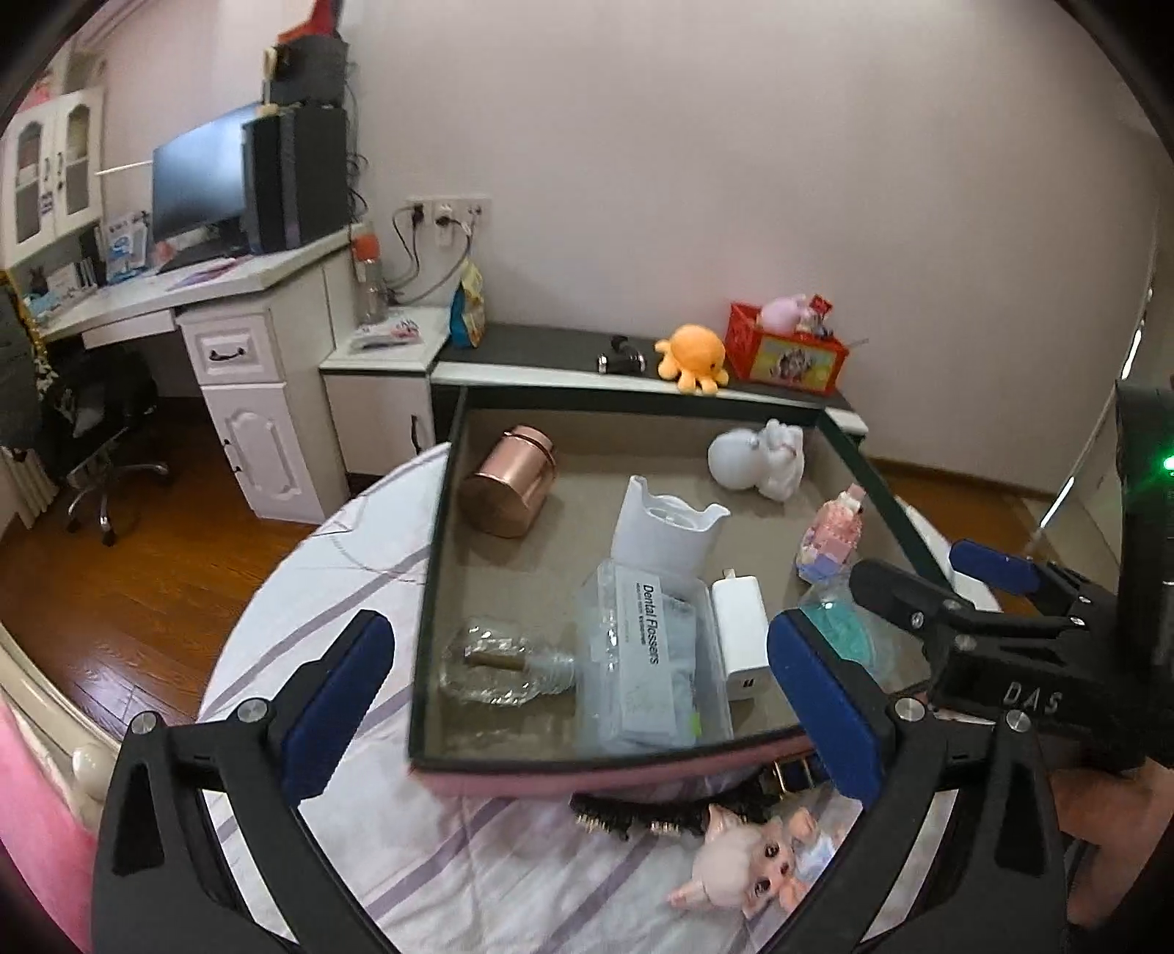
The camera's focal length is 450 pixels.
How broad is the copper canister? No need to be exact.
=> 4 cm.
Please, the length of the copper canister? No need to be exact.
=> 7 cm.
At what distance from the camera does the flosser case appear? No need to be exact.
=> 17 cm.
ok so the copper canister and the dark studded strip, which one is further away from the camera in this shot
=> The copper canister.
